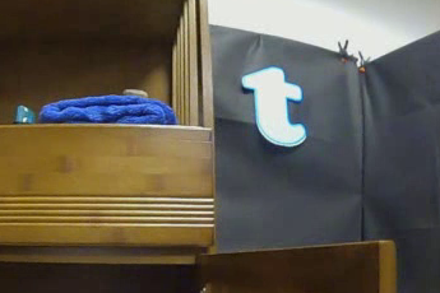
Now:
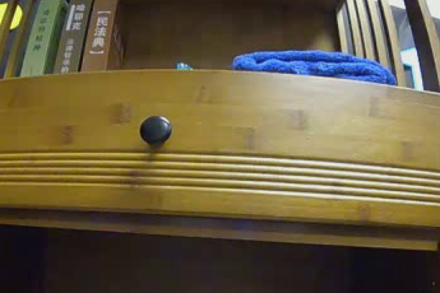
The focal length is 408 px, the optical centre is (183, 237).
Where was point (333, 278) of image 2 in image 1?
[166, 290]
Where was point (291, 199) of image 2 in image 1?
[56, 229]
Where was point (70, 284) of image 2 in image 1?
out of view
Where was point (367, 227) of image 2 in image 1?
[124, 248]
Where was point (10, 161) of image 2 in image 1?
out of view
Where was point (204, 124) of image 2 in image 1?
out of view
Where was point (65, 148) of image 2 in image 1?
out of view
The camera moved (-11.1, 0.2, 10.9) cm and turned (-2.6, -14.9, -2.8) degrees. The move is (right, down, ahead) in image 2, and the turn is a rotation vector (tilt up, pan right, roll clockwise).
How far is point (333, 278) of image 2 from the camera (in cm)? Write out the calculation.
In image 1: (166, 290)
Lens distortion: too large to triangulate
Depth: about 78.5 cm
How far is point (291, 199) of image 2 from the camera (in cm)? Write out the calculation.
In image 1: (56, 229)
Lens distortion: too large to triangulate
Depth: about 32.9 cm
